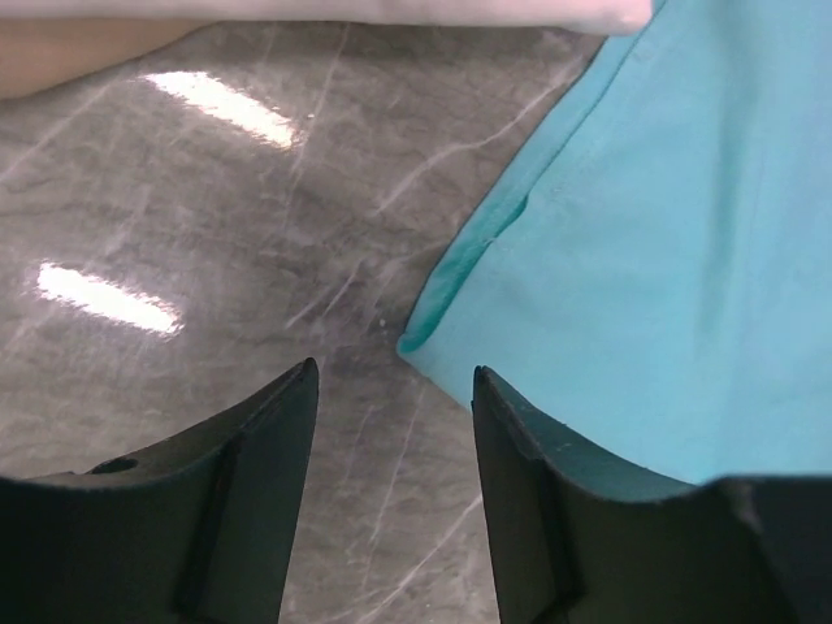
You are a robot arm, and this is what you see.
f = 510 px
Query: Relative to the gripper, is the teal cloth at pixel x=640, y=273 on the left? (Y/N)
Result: N
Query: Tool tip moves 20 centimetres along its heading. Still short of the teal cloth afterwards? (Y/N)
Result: N
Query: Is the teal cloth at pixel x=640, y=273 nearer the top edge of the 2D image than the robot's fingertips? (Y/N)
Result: Y
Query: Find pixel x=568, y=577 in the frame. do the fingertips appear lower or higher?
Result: higher
